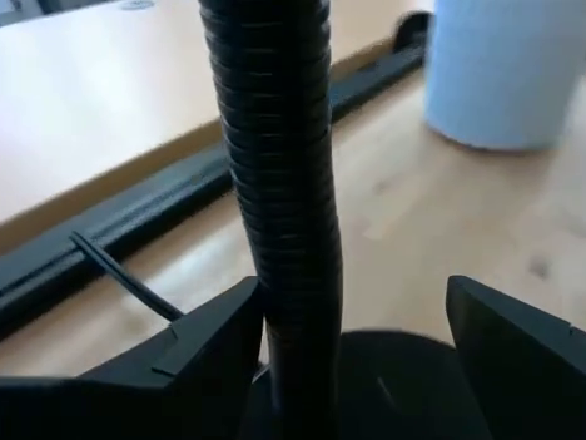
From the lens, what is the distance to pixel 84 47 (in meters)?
0.677

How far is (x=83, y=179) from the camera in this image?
36.9 centimetres

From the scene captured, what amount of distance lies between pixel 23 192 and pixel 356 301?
307mm

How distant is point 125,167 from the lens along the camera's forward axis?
0.389 m

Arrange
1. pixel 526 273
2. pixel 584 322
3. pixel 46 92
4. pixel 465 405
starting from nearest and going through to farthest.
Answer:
pixel 465 405 → pixel 584 322 → pixel 526 273 → pixel 46 92

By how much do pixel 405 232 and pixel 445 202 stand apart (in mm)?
42

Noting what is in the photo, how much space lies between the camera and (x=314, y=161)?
79 millimetres

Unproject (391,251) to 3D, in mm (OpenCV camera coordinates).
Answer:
(59, 19, 240)

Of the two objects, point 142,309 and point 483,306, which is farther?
point 142,309

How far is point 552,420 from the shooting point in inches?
2.46

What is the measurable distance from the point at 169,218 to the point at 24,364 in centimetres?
11.2

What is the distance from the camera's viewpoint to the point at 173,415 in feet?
0.184

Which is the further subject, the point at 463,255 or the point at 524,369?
the point at 463,255

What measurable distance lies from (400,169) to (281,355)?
0.760ft

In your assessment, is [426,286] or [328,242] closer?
[328,242]

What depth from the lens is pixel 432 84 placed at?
1.024 ft

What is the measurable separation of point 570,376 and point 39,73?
702 millimetres

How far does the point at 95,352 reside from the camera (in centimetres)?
20.8

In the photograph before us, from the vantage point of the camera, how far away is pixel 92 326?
8.72 inches

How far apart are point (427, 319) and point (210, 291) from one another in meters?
0.118

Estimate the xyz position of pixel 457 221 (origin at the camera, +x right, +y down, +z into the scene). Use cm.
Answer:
(10.6, 0.1, 25.4)

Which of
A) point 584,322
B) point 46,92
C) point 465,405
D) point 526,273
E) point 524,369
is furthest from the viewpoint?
point 46,92

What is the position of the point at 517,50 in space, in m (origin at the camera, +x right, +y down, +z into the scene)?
(0.147, -0.111, 0.254)
